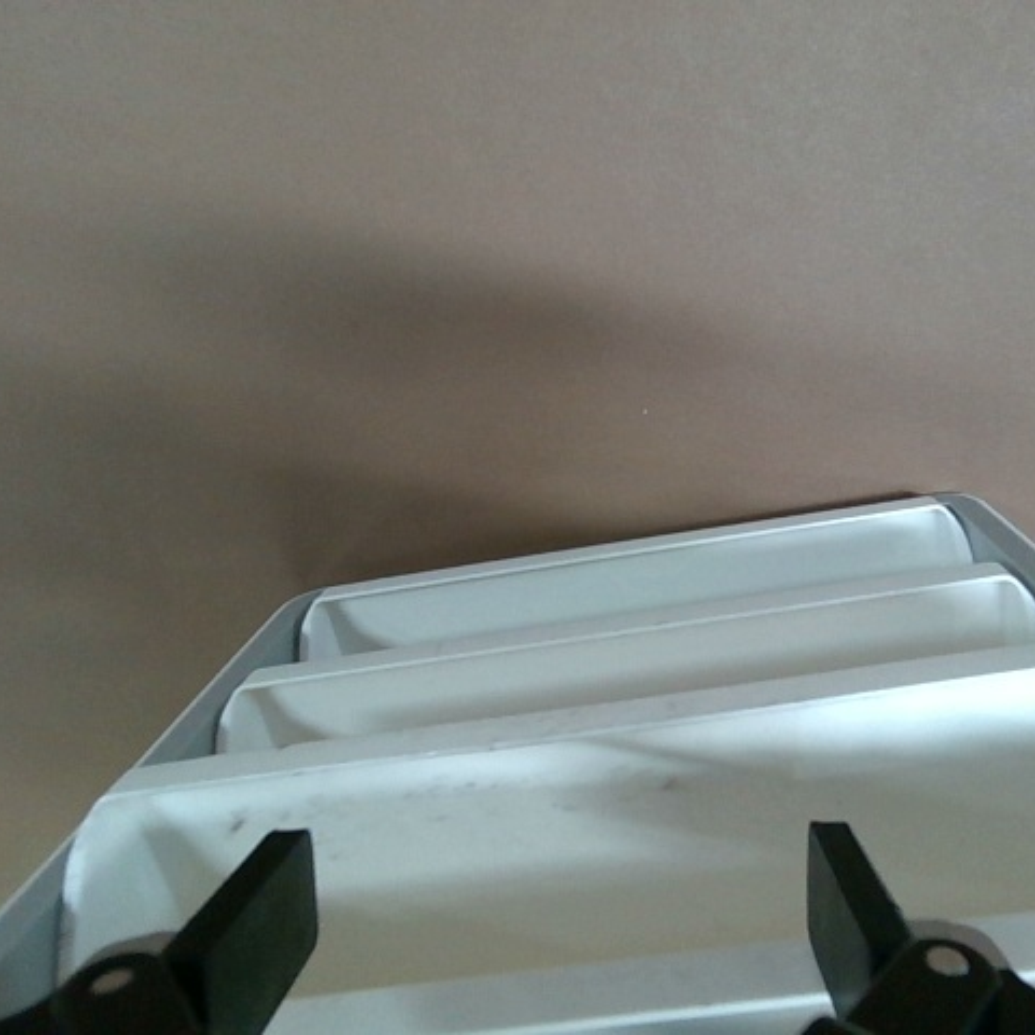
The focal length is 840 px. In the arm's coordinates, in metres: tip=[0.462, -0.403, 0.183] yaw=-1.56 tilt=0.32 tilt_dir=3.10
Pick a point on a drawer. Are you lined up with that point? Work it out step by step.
Drawer: at (632, 809)
Where the gripper would land: (576, 715)
Error right in the picture ~ 0.014 m
Error up in the picture ~ -0.024 m
Picture right, in the arm's axes = (cos(yaw), sin(yaw)) = (cos(-1.56), sin(-1.56)) = (0.011, -1.000)
Picture up, in the arm's axes = (-sin(yaw), cos(yaw)) = (1.000, 0.011)
Move = error right * picture right + error up * picture up = 0.014 * (0.011, -1.000) + (-0.024) * (1.000, 0.011) = (-0.024, -0.014) m
Target = tip + move = (0.462, -0.403) + (-0.024, -0.014) = (0.438, -0.417) m
Length of the move = sqrt((-0.024)**2 + (-0.014)**2) = 0.028 m
Lined up (within 0.02 m)? 0.028 >= 0.02, so no
